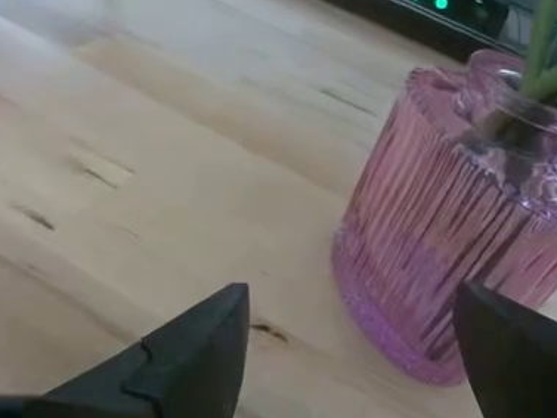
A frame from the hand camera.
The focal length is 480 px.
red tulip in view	No
camera range to the pink vase at pixel <469, 216>	10.9 centimeters
range to the point at <74, 166>	16.9 centimeters
